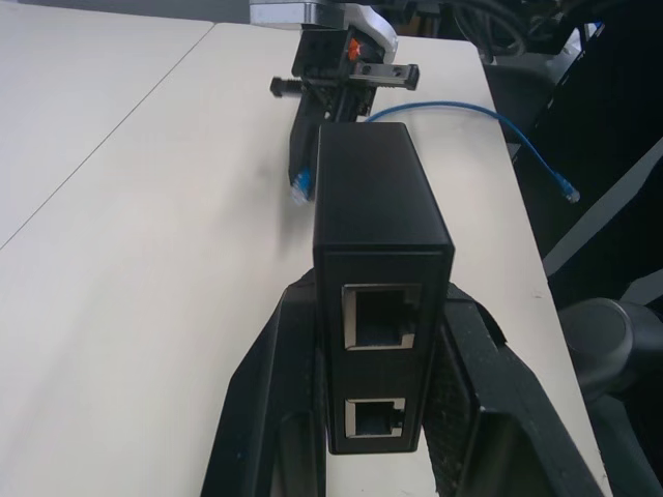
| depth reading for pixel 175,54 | 51.3 cm |
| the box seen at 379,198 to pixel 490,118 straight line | 40.8 cm |
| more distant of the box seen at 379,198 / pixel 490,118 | pixel 490,118 |
